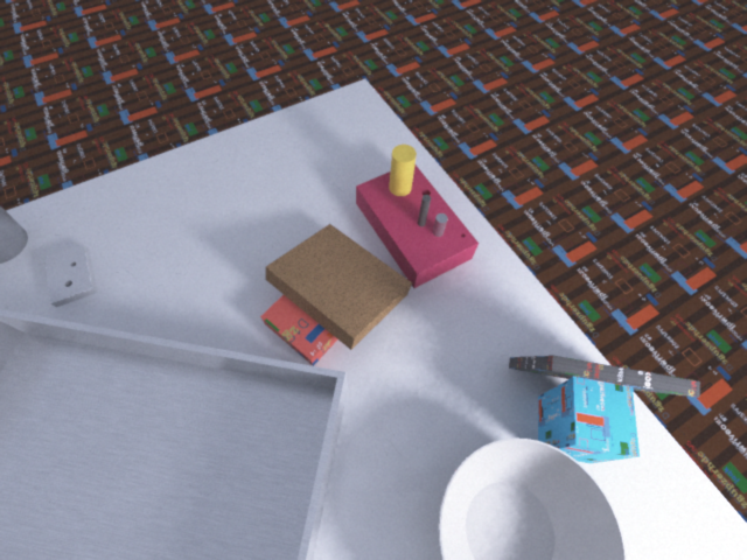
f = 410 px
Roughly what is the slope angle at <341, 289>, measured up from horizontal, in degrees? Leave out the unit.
15
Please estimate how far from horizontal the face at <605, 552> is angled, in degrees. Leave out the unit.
70
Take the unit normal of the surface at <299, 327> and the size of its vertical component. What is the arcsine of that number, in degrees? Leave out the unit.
90
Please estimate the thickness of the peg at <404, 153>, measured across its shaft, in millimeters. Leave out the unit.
30
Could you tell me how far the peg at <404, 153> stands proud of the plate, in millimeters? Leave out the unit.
62
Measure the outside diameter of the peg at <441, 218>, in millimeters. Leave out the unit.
14
